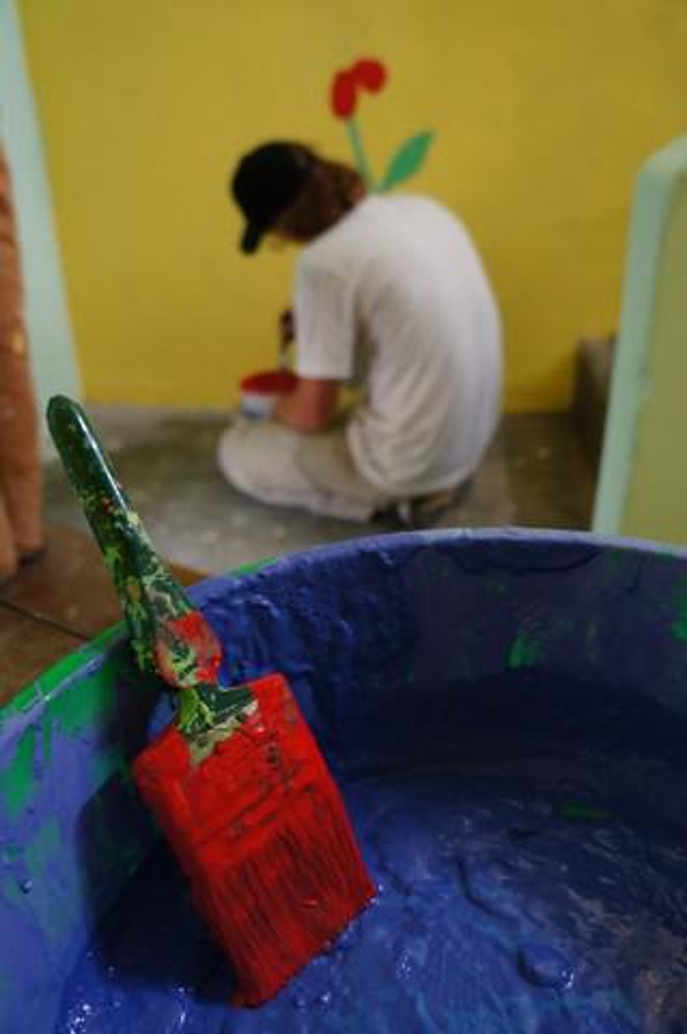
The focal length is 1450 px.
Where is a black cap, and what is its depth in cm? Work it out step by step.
Location: (268, 186)
Opposite edges: (242, 248), (289, 145)
Apparent size = sqrt((289 - 242)**2 + (248 - 145)**2) = 113 px
True size ~ 23.0 cm
Distance from the camera = focal length * true size / apparent size = 1450 * 23.0 / 113 = 295.1 cm
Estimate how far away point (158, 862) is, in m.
2.12
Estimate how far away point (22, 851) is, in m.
1.89
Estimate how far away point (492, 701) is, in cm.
220.4
